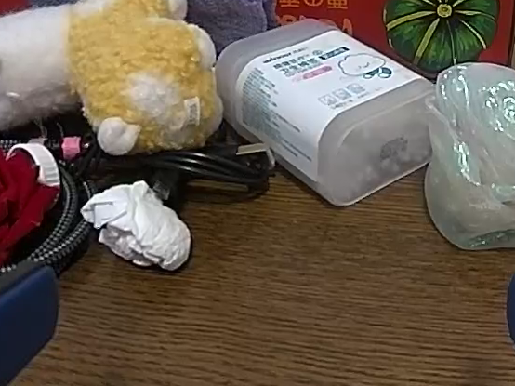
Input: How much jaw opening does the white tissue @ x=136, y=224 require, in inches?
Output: 1.0
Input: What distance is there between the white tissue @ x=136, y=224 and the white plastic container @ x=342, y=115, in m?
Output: 0.086
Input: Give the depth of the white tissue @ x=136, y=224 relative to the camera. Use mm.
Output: 236
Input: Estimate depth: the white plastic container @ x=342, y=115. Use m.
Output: 0.261
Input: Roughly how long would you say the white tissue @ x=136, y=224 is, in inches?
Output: 1.5
